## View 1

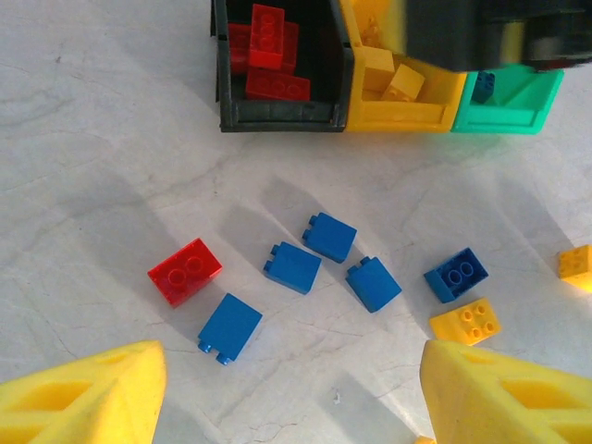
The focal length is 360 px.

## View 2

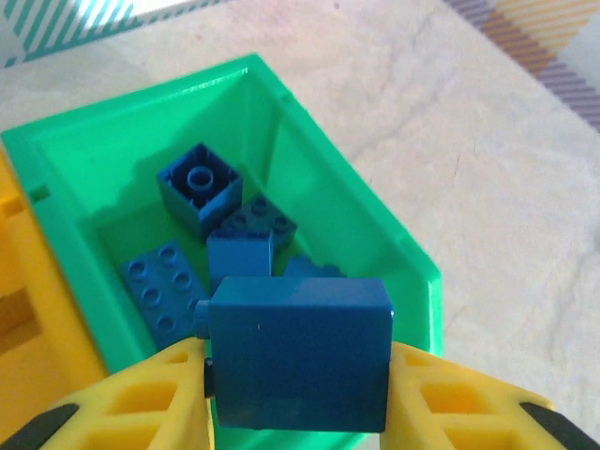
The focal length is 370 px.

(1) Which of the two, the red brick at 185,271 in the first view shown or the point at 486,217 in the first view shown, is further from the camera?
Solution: point at 486,217 in the first view shown
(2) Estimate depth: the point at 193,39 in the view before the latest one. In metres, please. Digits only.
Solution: 0.396
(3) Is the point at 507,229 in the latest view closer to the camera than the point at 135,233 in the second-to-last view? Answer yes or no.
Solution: Yes
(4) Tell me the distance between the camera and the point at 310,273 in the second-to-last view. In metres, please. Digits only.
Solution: 0.307
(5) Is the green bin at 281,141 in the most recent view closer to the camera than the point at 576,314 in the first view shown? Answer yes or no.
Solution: Yes
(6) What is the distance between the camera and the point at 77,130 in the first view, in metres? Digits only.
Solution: 0.327
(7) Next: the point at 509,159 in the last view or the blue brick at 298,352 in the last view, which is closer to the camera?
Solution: blue brick at 298,352 in the last view
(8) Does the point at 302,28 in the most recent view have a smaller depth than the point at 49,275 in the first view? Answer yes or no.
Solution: No
